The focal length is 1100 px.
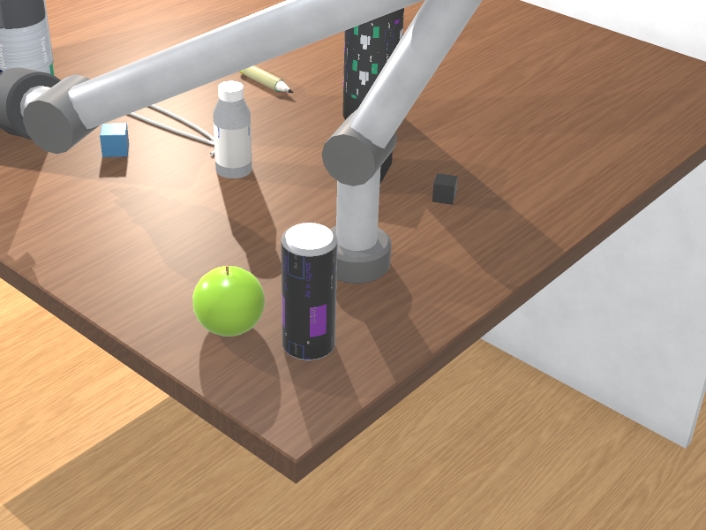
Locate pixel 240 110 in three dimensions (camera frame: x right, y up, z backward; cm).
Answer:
(-13.5, 18.5, -132.5)

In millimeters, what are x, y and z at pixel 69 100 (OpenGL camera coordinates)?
(-281, 163, -1090)

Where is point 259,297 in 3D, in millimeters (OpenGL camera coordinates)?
(-93, -32, -1097)

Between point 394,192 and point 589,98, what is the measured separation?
393mm

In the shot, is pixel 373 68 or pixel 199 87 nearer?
pixel 373 68

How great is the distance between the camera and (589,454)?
2.03 m

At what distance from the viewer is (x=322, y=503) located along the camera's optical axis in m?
1.91

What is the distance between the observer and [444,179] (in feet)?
4.37

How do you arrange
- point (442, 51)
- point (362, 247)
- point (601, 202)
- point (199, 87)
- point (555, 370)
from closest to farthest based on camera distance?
point (442, 51)
point (362, 247)
point (601, 202)
point (199, 87)
point (555, 370)

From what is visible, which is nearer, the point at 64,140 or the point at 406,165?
the point at 64,140

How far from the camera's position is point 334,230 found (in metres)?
1.22

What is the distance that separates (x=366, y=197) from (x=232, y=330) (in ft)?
0.66

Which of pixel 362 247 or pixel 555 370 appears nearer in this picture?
pixel 362 247

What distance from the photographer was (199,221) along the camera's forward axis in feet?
4.23

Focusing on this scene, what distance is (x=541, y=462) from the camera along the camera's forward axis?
2.01 metres

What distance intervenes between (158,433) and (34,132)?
3.409 ft

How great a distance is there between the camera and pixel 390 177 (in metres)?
1.38

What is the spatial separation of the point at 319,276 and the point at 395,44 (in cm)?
50.6

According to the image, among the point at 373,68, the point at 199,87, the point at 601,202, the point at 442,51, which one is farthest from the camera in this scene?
the point at 199,87

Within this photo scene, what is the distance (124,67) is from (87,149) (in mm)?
361

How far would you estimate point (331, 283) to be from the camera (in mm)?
1045

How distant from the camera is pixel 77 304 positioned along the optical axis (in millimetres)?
1155

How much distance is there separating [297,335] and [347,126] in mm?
218
